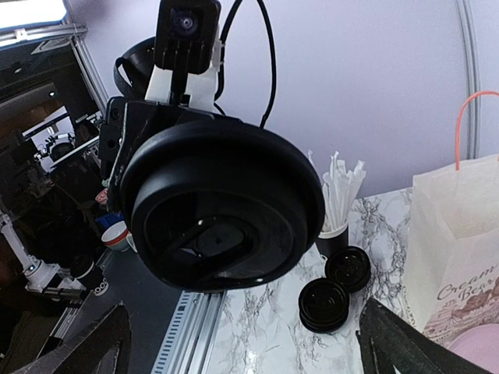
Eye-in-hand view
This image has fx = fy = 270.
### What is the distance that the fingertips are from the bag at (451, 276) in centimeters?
24.5 centimetres

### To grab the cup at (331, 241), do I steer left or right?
Right

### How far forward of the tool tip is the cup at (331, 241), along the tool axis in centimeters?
34.0 centimetres

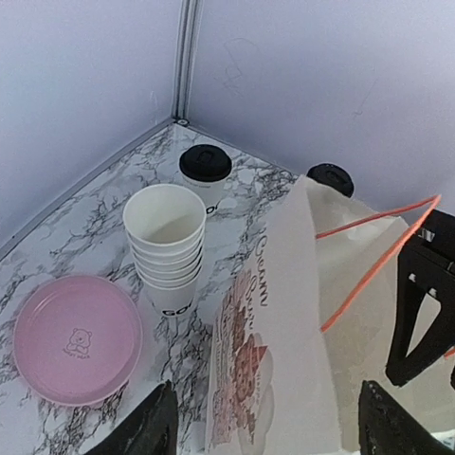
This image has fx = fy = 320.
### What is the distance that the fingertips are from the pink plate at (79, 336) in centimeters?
41.1 centimetres

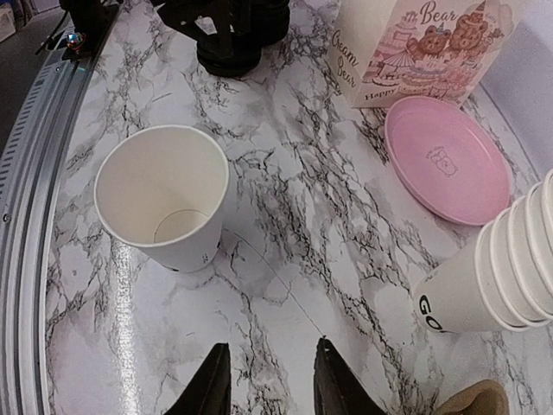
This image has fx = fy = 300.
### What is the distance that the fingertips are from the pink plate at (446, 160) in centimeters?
35.8 centimetres

